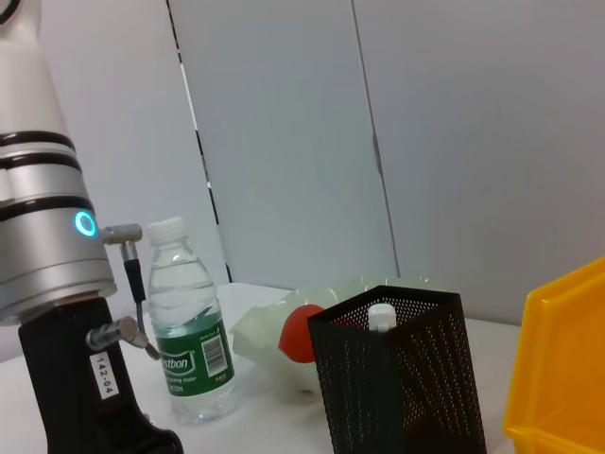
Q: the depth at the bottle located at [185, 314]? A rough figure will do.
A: Around 48 centimetres.
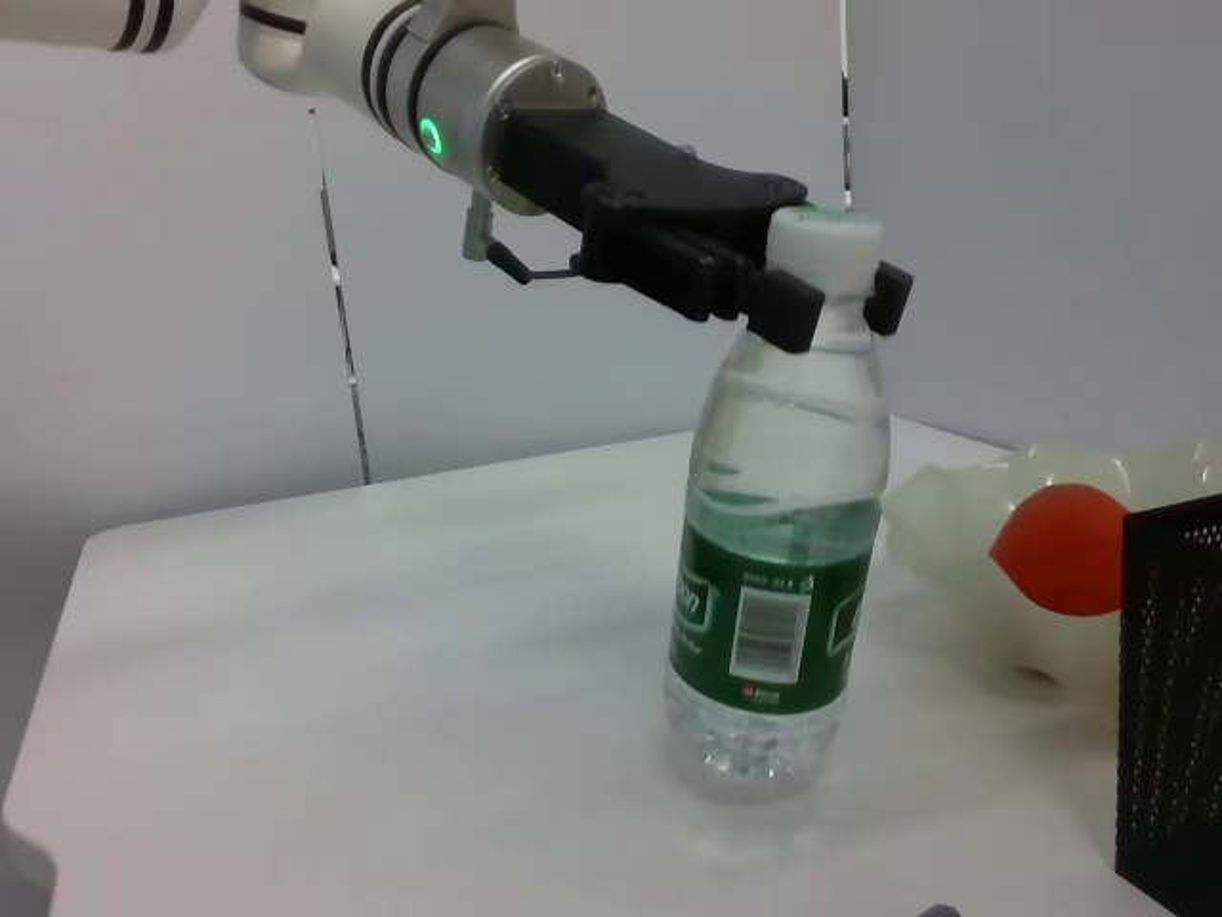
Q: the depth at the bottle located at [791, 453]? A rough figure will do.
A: Around 34 centimetres.
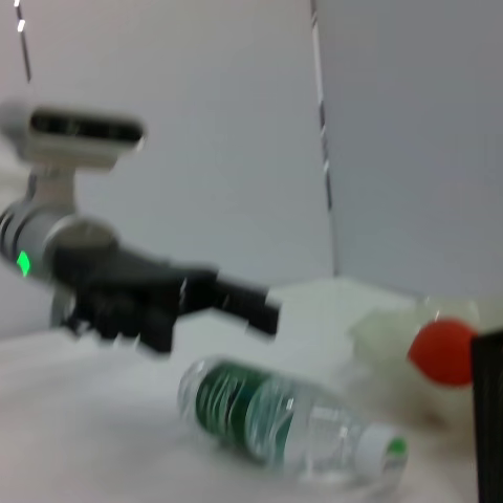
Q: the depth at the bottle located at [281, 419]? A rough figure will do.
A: Around 41 centimetres.
